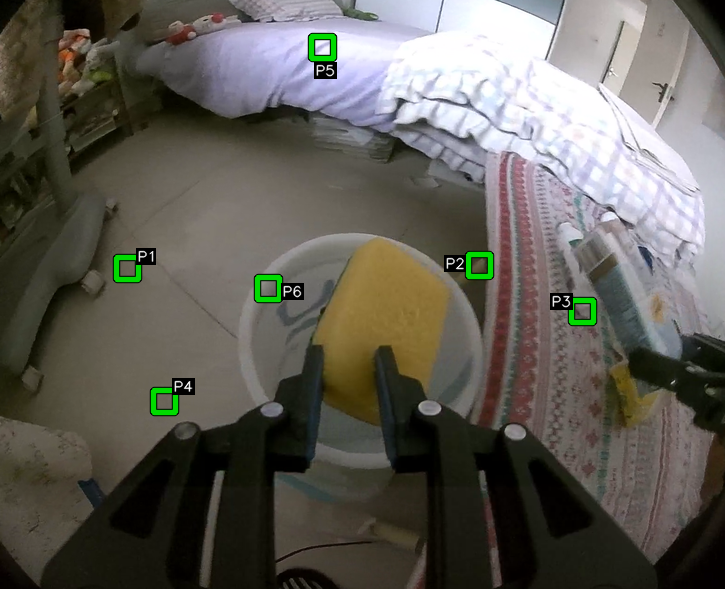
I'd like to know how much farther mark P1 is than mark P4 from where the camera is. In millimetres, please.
117 mm

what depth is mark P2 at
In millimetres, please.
505 mm

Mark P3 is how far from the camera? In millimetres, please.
222 mm

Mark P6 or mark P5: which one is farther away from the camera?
mark P5

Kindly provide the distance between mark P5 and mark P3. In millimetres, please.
684 mm

